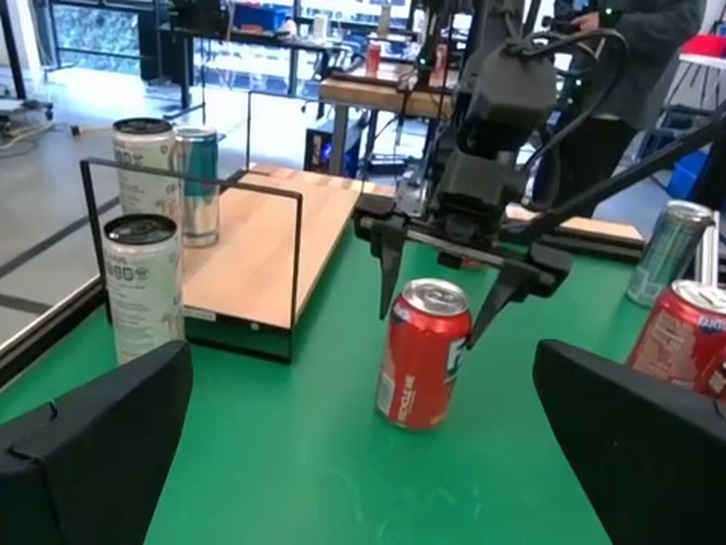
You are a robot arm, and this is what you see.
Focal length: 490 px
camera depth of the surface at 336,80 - 1898 millimeters
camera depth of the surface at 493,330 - 587 millimeters
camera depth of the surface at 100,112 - 3340 millimeters
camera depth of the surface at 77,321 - 479 millimeters
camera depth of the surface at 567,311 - 650 millimeters
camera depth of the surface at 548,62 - 399 millimeters
